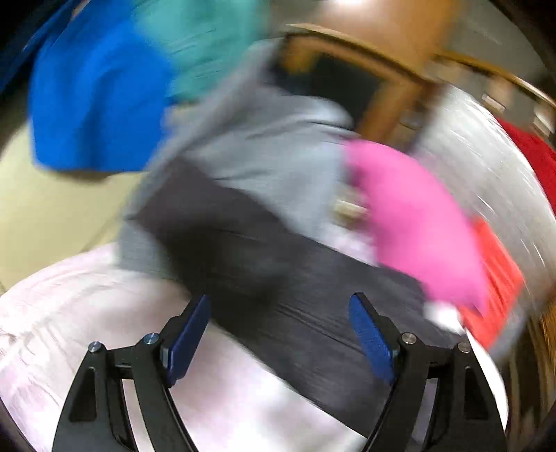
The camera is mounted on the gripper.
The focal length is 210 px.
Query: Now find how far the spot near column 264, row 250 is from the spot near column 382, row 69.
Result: Best guess: 61.2 cm.
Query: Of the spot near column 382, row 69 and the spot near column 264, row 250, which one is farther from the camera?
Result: It would be the spot near column 382, row 69.
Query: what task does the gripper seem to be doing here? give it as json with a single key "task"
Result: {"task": "handling or sorting clothes and fabric"}
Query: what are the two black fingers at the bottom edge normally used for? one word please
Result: gripping
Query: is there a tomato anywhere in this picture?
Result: no, no tomato in view
